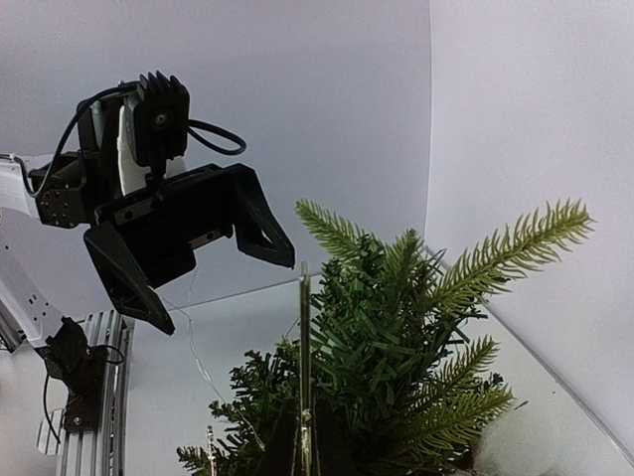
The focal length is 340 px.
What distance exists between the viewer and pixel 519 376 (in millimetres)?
475

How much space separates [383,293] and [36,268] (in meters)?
0.75

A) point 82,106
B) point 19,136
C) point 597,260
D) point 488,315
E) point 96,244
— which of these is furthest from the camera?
point 488,315

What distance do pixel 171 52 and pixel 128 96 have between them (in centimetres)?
40.6

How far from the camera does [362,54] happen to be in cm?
57.3

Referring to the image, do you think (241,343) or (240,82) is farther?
(241,343)

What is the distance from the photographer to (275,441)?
69mm

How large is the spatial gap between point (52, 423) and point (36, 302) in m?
0.24

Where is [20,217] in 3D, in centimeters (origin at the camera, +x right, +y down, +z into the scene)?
(-57.9, -4.2, 49.2)

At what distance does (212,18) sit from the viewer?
46.4 cm

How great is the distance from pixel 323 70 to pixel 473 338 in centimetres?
55.8

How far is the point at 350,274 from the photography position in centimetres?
15.0

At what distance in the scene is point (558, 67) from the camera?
35.9 cm

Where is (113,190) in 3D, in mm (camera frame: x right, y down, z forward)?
(-175, -41, 257)

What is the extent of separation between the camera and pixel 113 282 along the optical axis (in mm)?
191

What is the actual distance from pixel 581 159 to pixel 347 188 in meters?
0.45

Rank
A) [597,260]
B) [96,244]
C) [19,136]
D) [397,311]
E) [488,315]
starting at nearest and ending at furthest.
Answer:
1. [397,311]
2. [96,244]
3. [597,260]
4. [19,136]
5. [488,315]

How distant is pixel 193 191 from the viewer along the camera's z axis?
0.22 meters

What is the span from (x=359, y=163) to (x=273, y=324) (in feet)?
1.19

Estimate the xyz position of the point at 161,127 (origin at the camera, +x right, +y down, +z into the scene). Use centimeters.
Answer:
(-9.1, -6.5, 18.0)

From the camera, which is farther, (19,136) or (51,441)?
(19,136)

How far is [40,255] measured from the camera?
54.3 cm

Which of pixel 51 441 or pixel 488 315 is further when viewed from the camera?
pixel 488 315
